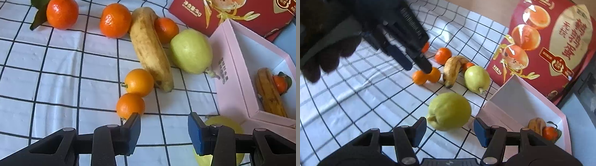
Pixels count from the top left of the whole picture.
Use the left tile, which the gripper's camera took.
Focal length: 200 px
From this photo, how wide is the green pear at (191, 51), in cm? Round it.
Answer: roughly 6 centimeters
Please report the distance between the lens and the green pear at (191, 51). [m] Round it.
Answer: Its depth is about 0.27 meters.
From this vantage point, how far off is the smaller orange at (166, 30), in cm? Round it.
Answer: 29 centimeters.
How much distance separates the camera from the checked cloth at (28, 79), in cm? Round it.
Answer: The checked cloth at (28, 79) sits about 18 centimeters away.
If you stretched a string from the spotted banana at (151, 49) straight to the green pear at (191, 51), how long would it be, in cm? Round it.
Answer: I get 6 centimeters.
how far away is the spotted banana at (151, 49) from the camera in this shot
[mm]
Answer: It's roughly 250 millimeters from the lens.
